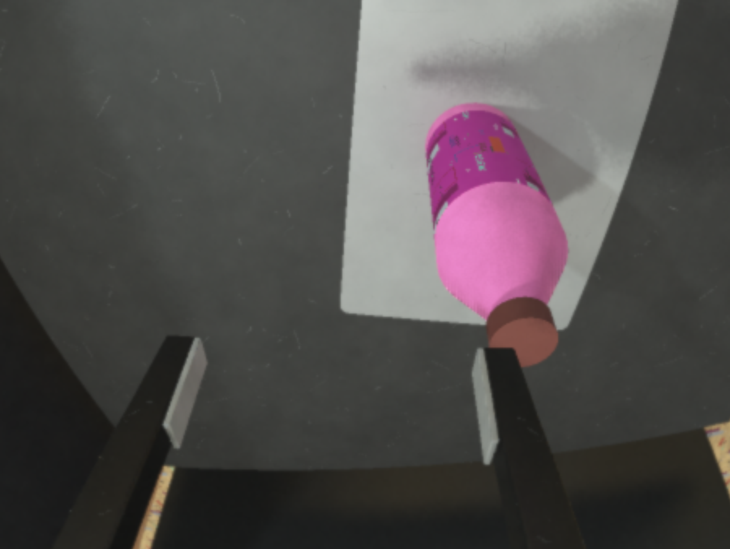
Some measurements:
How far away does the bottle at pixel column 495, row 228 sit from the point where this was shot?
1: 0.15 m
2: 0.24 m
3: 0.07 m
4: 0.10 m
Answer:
2
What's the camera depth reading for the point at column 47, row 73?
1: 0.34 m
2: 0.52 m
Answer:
1
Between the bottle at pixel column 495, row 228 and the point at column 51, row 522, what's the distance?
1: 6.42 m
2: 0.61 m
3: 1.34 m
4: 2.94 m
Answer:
2
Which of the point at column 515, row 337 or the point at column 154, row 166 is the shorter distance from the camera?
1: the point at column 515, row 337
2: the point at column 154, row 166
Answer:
1
